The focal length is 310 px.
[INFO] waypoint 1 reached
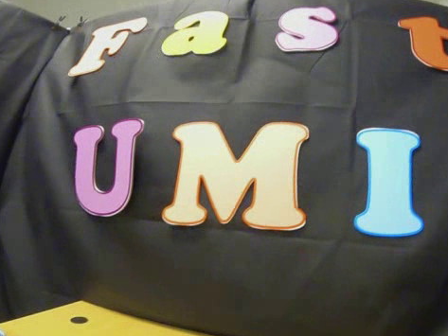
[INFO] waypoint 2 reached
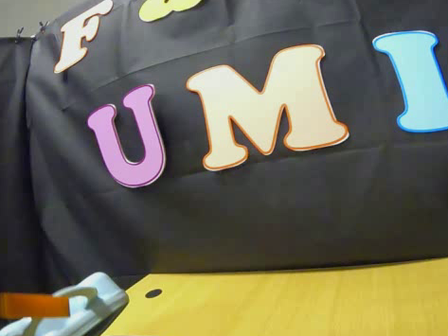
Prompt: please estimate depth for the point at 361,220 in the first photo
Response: Estimated at 615 mm.

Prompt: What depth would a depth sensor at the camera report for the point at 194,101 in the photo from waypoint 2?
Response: Around 759 mm.

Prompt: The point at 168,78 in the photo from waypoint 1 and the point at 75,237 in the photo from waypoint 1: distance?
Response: Roughly 582 mm in a straight line.

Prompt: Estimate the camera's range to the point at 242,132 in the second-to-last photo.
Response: The point at 242,132 in the second-to-last photo sits about 747 mm away.

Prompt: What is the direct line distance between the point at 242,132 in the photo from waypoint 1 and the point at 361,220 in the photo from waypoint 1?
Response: I'd say 372 mm.

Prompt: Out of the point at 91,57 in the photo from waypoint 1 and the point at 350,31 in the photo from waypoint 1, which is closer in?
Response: The point at 350,31 in the photo from waypoint 1 is nearer the lens.

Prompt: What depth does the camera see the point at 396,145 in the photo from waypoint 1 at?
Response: 639 mm, roughly.

